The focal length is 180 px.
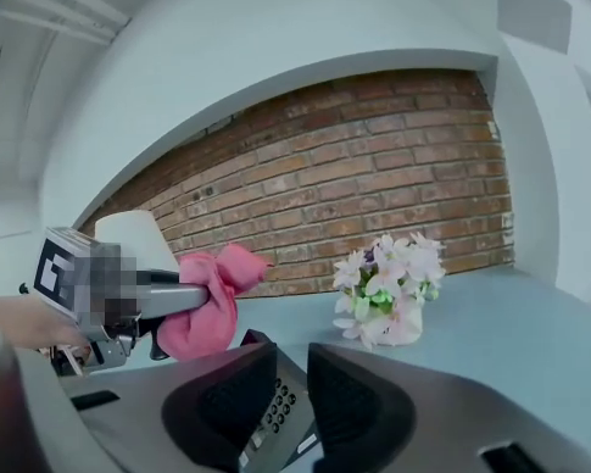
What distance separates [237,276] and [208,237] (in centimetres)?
57.2

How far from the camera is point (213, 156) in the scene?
630mm

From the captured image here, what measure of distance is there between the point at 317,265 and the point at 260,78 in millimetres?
574

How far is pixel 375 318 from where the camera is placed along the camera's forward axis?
0.233m

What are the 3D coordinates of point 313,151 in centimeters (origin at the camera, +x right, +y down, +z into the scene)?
(5.5, -26.1, 54.2)

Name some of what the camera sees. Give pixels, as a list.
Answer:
- keypad [269,412]

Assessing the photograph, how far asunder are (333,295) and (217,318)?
1.428ft

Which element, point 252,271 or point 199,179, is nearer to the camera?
point 252,271

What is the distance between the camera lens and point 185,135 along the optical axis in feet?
1.908

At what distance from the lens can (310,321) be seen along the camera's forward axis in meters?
0.432

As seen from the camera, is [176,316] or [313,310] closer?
[176,316]

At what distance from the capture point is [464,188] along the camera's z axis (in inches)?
16.88

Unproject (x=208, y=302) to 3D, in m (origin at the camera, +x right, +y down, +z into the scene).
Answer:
(-0.098, 0.074, 0.188)

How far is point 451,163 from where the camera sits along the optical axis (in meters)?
0.433

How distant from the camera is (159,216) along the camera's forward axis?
2.449 ft

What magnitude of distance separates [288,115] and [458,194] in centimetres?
58.1

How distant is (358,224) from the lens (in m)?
0.533

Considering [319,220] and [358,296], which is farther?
[319,220]
